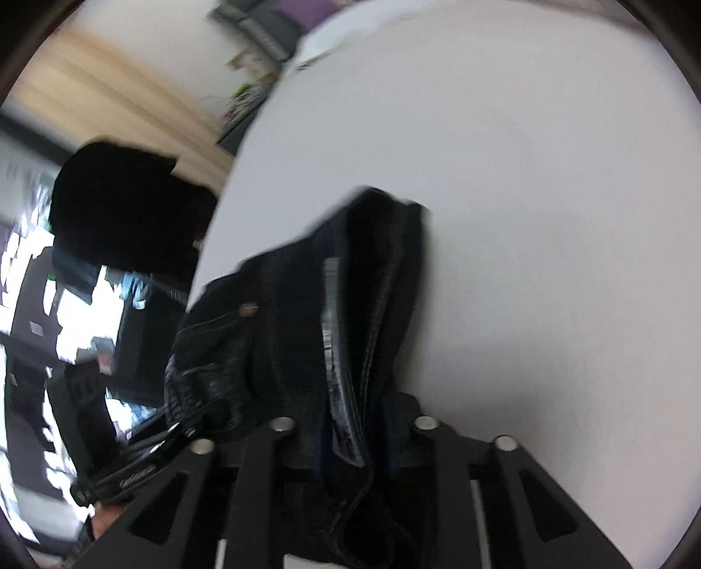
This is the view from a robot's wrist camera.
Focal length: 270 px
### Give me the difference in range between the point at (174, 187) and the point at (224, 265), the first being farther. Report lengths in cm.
55.9

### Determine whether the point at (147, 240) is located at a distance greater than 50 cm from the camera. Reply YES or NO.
YES

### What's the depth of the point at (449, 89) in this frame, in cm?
22.2

